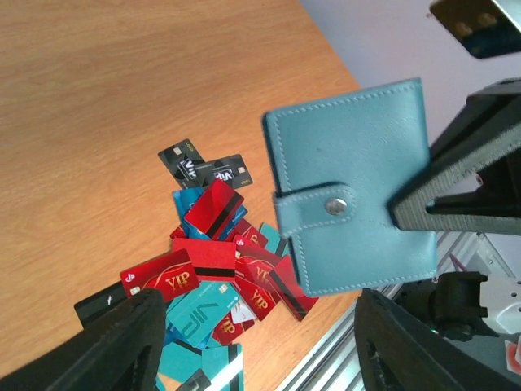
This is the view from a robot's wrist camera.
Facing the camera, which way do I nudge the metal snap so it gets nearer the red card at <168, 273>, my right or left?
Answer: Right.
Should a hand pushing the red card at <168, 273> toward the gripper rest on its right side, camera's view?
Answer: No.
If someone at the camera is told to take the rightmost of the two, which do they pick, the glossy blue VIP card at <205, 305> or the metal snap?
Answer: The metal snap.
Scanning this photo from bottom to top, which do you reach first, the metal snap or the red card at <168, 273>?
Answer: The red card.
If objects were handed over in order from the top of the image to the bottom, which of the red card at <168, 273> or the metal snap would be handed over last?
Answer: The red card.
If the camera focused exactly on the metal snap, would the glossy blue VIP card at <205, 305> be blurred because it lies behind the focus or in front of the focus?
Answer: Behind the focus.
